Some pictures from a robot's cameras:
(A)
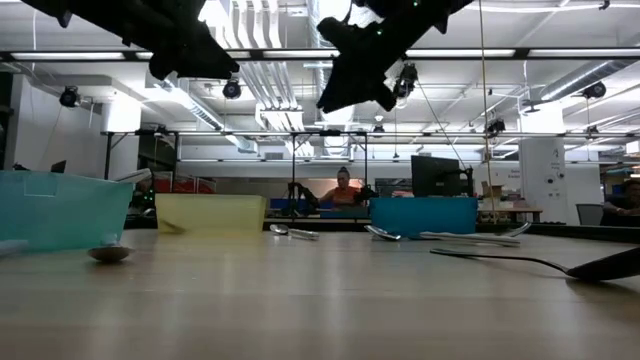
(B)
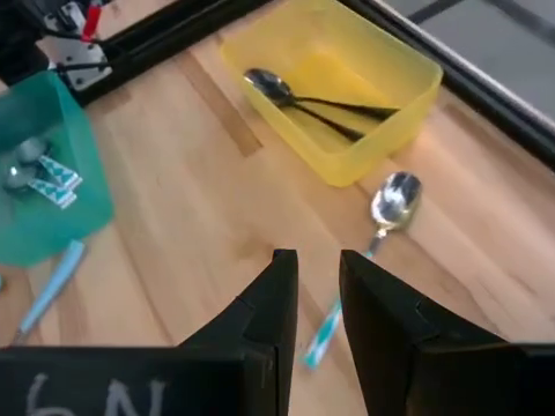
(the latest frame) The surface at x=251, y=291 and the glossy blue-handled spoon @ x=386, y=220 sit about 251mm from each other.
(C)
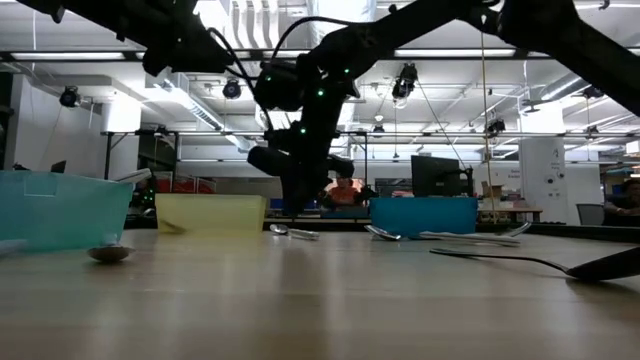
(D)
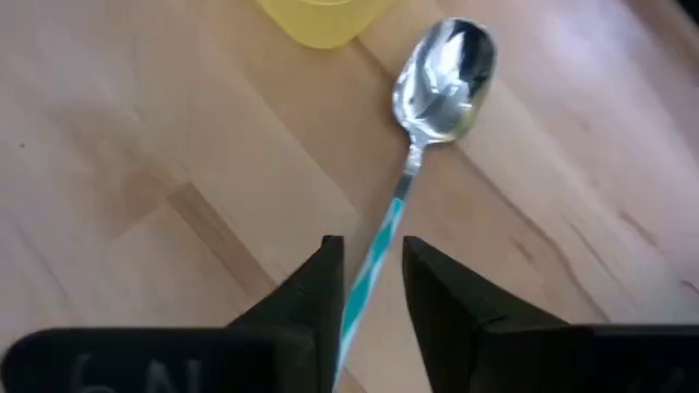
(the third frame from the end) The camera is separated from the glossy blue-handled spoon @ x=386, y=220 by 310mm.
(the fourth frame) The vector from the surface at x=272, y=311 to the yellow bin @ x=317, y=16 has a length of 128mm.
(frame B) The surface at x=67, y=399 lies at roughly 35mm from the camera.
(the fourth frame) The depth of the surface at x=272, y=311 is 63mm.
